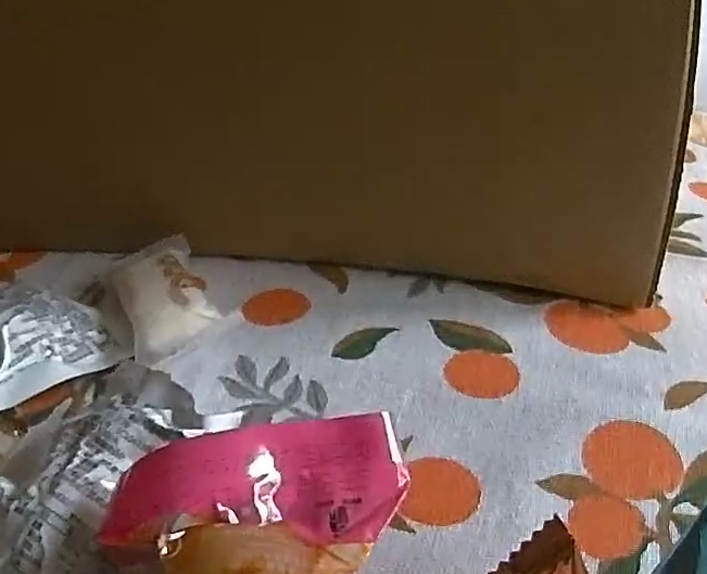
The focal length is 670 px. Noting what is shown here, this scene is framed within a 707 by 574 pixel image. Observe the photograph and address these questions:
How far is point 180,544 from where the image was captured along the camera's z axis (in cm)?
10.2

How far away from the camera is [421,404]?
0.172 metres

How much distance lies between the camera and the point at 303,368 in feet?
0.614

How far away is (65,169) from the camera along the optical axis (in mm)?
231

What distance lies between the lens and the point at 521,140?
183 millimetres

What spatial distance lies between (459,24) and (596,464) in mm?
117

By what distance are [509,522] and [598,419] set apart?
0.043 meters

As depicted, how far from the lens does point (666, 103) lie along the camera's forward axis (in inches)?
6.41

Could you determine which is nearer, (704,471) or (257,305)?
(704,471)

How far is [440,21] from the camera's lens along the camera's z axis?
16.9cm

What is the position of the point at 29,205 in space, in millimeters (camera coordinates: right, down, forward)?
(-127, -39, 247)

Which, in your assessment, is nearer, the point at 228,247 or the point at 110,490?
the point at 110,490

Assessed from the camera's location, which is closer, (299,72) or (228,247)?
(299,72)

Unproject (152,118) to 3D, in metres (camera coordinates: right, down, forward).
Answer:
(-0.063, -0.058, 0.210)

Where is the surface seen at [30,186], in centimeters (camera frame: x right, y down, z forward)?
(-12.3, -4.5, 24.0)

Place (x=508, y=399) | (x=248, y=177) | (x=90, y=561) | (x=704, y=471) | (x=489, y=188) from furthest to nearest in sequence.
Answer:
(x=248, y=177) → (x=489, y=188) → (x=508, y=399) → (x=704, y=471) → (x=90, y=561)

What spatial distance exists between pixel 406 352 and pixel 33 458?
10.5cm

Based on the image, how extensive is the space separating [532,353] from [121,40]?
156 mm

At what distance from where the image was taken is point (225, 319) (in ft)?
0.684

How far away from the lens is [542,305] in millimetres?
206

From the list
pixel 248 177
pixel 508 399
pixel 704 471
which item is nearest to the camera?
pixel 704 471

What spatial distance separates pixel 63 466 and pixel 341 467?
6.6cm

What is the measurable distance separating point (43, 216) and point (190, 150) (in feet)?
0.262
